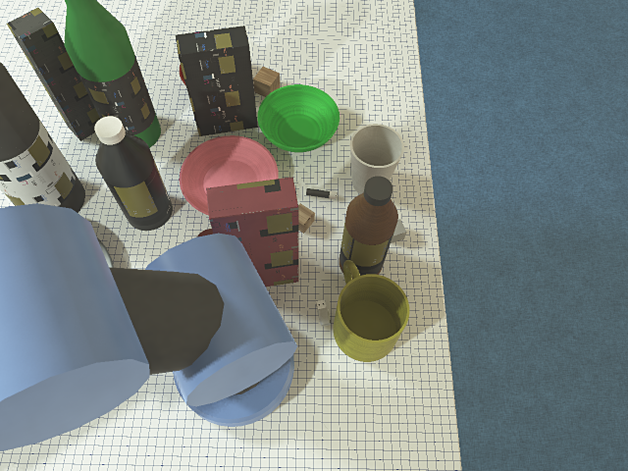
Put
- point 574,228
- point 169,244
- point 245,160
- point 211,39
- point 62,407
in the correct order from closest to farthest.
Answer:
point 62,407
point 211,39
point 169,244
point 245,160
point 574,228

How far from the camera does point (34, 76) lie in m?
0.88

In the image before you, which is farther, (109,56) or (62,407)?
(109,56)

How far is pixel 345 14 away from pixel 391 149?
0.35 m

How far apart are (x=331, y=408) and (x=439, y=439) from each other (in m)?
0.13

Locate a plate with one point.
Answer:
[224, 167]

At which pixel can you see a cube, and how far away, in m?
(305, 218), 0.743 m

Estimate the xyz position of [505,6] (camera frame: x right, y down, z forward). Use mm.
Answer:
(836, -999, 2363)

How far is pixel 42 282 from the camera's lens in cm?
32.2

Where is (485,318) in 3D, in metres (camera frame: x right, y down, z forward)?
(0.539, 0.261, 1.705)

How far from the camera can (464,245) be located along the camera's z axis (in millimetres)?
1821

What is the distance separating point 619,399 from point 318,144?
136.0 cm

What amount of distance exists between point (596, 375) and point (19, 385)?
1.71m

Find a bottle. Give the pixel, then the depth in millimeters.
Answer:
(131, 176), 642 millimeters

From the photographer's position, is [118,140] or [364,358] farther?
[364,358]

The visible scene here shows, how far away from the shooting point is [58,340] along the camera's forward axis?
0.30 metres

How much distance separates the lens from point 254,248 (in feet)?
2.02

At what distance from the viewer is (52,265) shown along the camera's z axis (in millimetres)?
331

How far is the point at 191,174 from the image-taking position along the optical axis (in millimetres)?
785

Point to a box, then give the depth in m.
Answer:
(219, 78), 0.736 m

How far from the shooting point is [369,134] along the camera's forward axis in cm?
75.1
